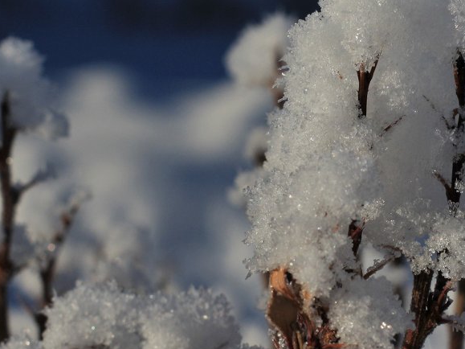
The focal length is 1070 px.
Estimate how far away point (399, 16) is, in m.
0.206
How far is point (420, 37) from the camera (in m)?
0.210
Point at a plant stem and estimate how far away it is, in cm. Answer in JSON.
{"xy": [458, 334], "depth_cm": 35.9}
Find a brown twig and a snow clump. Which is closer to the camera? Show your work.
Brown twig: at (51, 264), depth ≈ 36.5 cm
Snow clump: at (405, 110), depth ≈ 20.9 cm
Compare the depths: 20.9 < 36.5
Closer to the camera: snow clump
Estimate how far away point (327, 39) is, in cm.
20.9
